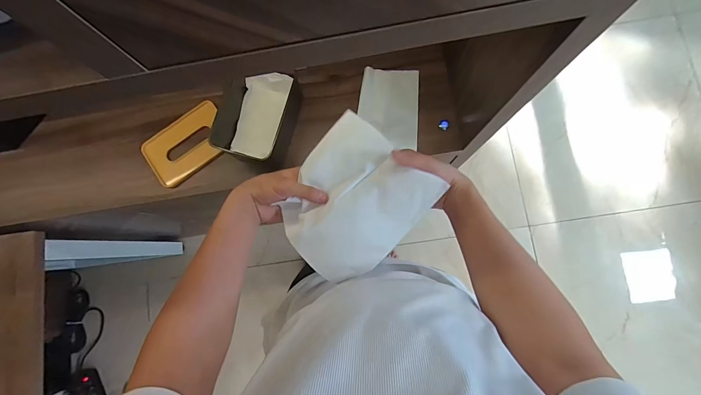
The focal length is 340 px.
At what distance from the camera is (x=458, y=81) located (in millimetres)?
636

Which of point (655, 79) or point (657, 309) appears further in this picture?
point (655, 79)

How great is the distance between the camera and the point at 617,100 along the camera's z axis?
1.536m

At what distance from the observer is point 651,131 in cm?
143.7

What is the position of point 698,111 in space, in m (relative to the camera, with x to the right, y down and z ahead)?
(1.397, -0.344, 1.373)

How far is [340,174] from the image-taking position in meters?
0.461

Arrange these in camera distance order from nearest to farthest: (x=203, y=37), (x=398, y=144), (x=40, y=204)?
(x=203, y=37)
(x=398, y=144)
(x=40, y=204)

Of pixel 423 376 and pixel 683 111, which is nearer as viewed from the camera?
pixel 423 376

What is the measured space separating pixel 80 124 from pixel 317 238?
26.44 inches

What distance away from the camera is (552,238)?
53.70 inches

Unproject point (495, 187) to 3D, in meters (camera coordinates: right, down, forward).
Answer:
(0.611, -0.043, 1.440)

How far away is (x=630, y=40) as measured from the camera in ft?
4.848

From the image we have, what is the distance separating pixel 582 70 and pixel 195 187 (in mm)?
1787

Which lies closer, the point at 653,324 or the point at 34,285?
the point at 34,285

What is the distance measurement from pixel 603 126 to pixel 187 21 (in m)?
1.860

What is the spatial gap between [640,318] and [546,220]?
0.497 m

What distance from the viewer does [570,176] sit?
140.3 cm

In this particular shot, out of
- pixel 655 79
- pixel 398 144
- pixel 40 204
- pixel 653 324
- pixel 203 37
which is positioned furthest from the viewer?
pixel 655 79

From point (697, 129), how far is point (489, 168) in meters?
0.820

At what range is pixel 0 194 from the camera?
0.747 meters

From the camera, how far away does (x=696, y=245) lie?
4.441 ft

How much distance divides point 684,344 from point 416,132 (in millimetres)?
1414

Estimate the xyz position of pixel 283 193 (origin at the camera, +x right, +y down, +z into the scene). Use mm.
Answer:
(-87, -5, 449)
